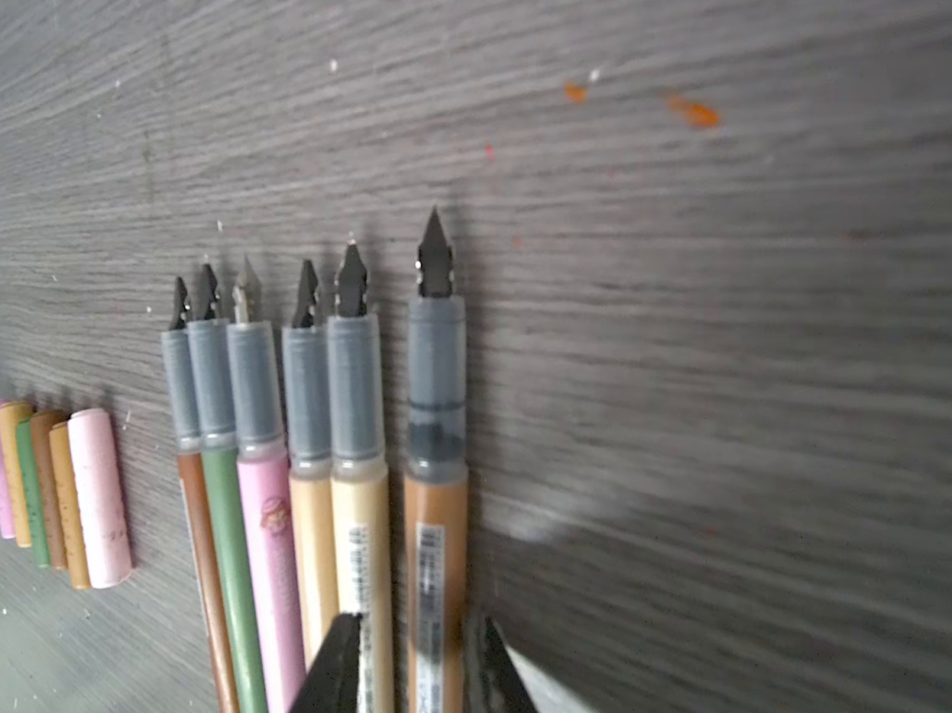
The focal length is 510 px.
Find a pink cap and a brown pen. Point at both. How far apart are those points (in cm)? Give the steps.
Pink cap: at (92, 440), depth ≈ 17.3 cm
Brown pen: at (174, 338), depth ≈ 13.2 cm
Offset across the image ≈ 5.7 cm
Depth offset = 17.3 - 13.2 = 4.1 cm
Distance = √(offset across the image² + depth offset²) = √(5.7² + 4.1²) = 7.0 cm
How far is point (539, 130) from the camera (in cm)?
8.2
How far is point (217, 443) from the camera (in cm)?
12.8
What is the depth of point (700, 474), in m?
0.076
